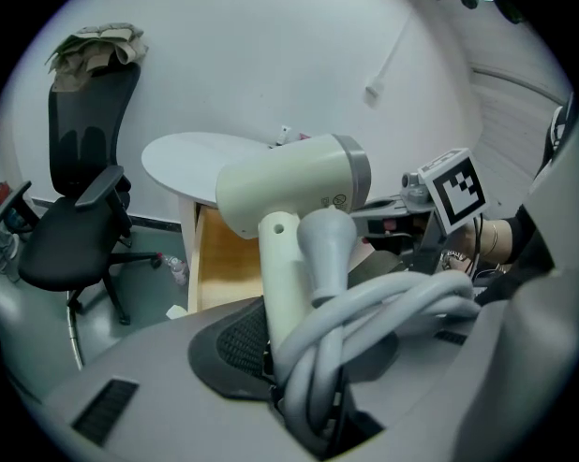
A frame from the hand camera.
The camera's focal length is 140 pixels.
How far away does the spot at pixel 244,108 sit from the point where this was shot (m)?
0.512 meters

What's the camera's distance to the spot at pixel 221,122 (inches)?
20.7 inches

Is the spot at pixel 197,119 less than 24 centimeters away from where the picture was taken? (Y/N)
N

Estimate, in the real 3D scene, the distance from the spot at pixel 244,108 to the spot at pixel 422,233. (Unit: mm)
775 millimeters

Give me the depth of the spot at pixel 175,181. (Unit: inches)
6.9 inches

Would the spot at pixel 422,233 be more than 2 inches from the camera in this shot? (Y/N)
Y

